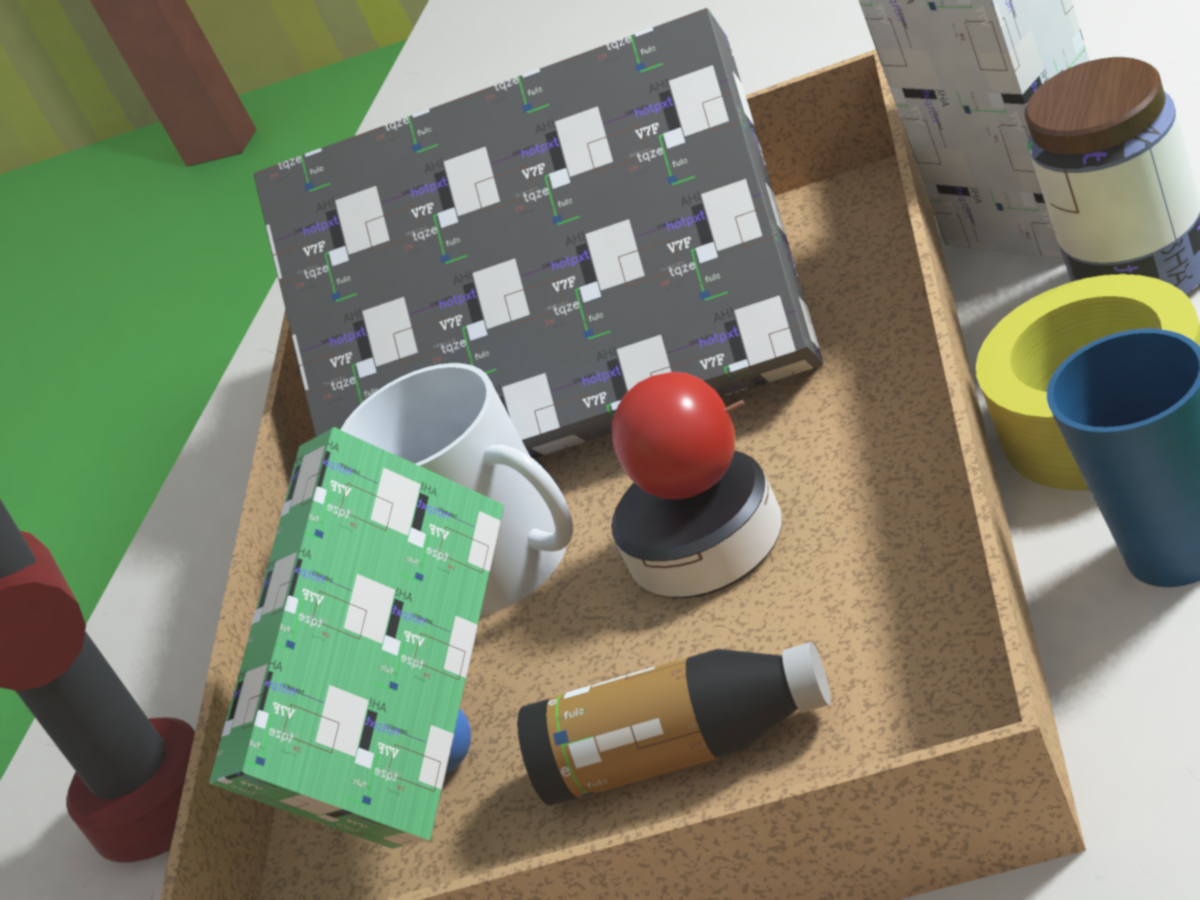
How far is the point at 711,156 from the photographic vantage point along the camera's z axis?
122.0 centimetres

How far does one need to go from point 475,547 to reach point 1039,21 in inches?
16.46

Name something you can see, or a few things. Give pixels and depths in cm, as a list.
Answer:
- bottle [664,718]: 100.1 cm

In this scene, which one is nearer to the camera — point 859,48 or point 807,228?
point 807,228

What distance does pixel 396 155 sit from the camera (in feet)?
4.175

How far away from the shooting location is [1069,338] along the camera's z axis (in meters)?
1.132

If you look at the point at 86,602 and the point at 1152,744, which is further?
the point at 86,602

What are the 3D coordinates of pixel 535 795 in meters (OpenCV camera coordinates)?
(-0.031, 0.166, 1.057)

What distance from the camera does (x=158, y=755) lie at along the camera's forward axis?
1.133m

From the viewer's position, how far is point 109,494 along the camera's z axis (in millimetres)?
3027

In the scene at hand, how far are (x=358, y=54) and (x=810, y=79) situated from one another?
2633 mm

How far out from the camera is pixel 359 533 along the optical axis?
1.020m

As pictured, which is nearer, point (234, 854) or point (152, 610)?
point (234, 854)

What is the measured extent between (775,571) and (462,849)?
0.699 feet

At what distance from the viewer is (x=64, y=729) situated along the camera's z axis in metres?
1.098

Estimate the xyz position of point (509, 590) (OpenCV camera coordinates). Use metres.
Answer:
(-0.048, 0.075, 1.175)

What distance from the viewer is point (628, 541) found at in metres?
1.124

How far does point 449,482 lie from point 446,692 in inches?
4.04
